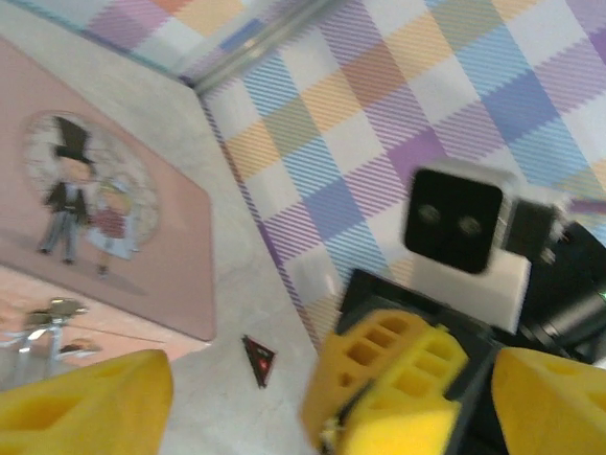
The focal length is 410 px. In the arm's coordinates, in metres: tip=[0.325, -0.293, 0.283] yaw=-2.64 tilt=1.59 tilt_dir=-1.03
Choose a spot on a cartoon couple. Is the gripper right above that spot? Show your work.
Cartoon couple: at (113, 221)
Spot straight below the gripper: below the image
Gap right in the image ≈ -0.041 m
Gap up in the image ≈ 0.205 m
Image right, in the arm's axes = (cos(yaw), sin(yaw)) = (cos(-2.64), sin(-2.64)) = (-0.877, -0.481)
Image up, in the arm's axes = (-sin(yaw), cos(yaw)) = (0.481, -0.877)
Move = gap right * image right + gap up * image up = -0.041 * (-0.877, -0.481) + 0.205 * (0.481, -0.877) = (0.135, -0.160) m
New position = tip + move = (0.325, -0.293) + (0.135, -0.160) = (0.460, -0.453) m
Length of the move = sqrt(0.135^2 + (-0.160)^2) = 0.209 m
Lined up (within 0.02 m)? 0.209 >= 0.02, so no
